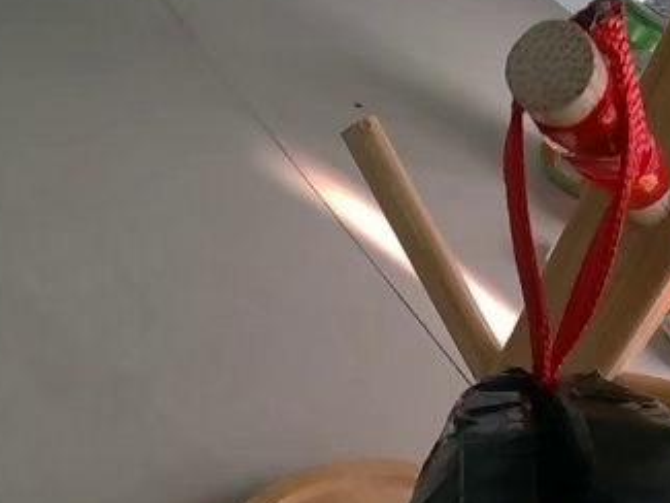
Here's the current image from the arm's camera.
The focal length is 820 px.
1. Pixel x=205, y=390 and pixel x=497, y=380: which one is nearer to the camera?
pixel x=497, y=380
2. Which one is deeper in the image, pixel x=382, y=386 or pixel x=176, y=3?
pixel x=176, y=3
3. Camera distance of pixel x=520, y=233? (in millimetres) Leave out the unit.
121
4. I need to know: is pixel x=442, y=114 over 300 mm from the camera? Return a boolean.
True
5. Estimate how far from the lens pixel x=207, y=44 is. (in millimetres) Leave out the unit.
503
